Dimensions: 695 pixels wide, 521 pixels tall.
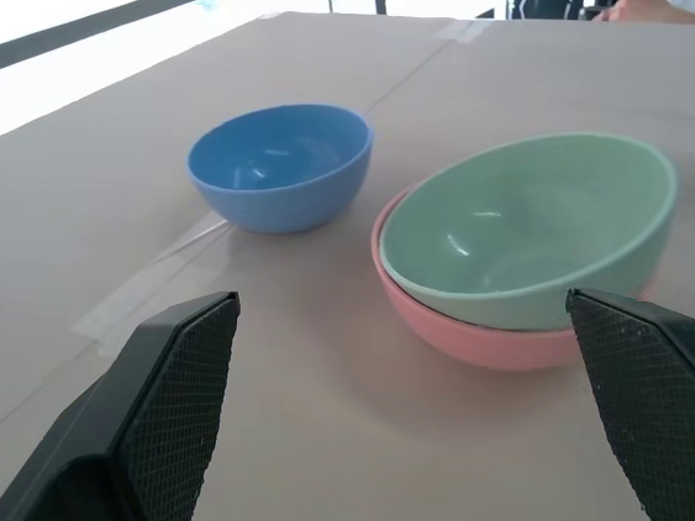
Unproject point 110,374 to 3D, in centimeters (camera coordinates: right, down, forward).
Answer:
(-3.2, 1.6, 6.7)

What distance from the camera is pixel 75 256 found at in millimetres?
368

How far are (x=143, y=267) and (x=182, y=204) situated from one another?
0.075 m

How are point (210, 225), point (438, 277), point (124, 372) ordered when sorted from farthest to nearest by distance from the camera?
point (210, 225)
point (438, 277)
point (124, 372)

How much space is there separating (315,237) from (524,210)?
139mm

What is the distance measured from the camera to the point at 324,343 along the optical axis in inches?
10.41

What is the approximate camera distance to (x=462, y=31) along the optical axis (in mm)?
654

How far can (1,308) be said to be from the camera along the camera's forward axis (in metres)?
0.336

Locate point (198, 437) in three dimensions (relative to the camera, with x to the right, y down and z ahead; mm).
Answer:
(-23, 28, 76)

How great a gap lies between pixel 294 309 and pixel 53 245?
0.737 feet

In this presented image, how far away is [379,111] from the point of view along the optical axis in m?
0.487

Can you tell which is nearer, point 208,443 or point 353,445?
point 208,443

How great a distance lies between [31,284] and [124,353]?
34.0 cm

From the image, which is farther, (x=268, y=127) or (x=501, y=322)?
(x=268, y=127)

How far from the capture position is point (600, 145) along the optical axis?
0.241 meters

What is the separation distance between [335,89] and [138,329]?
1.702ft

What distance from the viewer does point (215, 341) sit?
0.286 ft

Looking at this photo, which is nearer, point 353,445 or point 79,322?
point 353,445

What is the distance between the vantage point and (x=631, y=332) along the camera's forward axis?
7.8 cm

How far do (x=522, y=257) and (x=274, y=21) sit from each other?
0.751 metres

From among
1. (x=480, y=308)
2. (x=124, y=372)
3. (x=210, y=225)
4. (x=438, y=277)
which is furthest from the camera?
(x=210, y=225)

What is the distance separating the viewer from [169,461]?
0.067 metres

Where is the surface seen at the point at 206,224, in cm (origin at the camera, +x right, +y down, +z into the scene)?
(-10.7, -2.8, 37.3)
